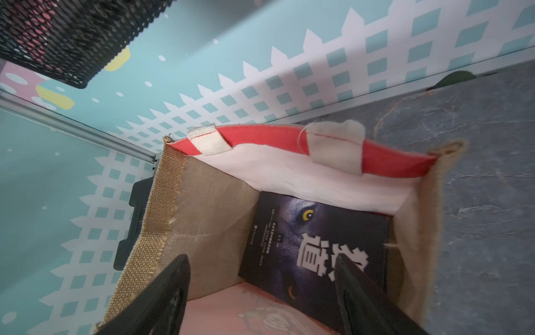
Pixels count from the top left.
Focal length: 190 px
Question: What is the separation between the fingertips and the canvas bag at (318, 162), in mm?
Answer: 86

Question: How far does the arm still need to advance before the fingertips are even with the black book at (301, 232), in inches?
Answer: 6.5

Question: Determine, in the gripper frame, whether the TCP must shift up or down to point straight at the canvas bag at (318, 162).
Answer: up

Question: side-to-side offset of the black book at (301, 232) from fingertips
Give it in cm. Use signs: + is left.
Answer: -6.1

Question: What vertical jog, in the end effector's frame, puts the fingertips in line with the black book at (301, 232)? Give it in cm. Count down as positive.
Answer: 14.4

